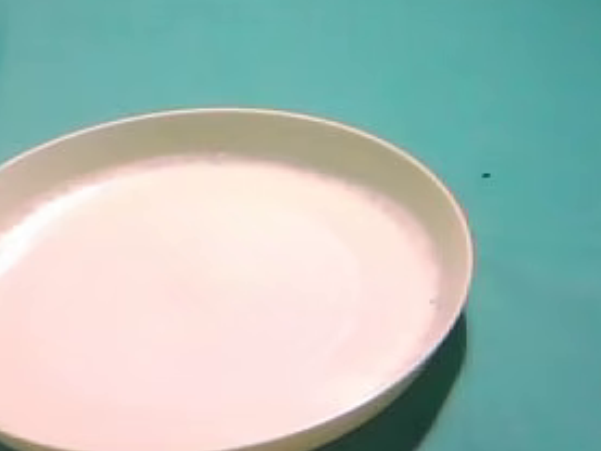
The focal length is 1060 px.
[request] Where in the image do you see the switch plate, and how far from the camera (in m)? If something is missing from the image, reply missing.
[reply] missing
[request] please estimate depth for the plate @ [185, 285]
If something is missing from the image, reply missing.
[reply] Close to 0.363 m.
